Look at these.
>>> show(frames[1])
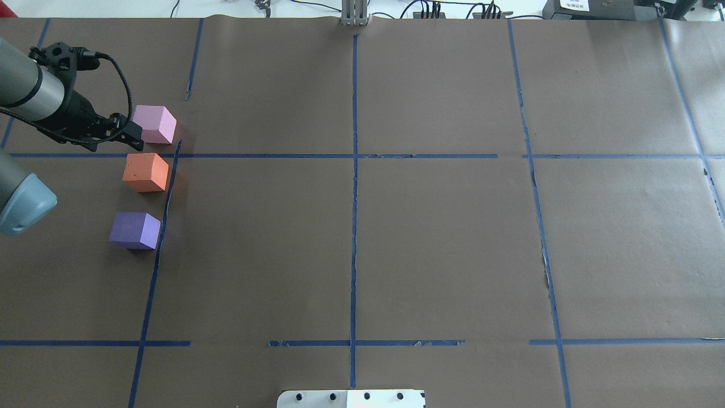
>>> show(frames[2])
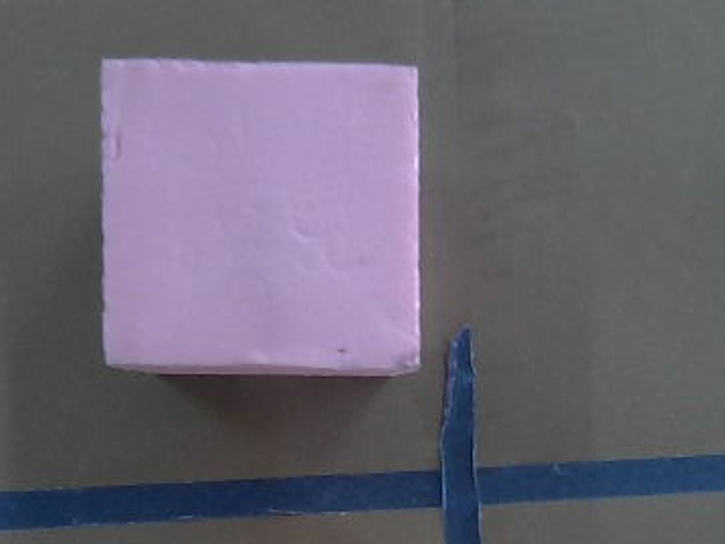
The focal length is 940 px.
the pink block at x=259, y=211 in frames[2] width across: 6.7cm
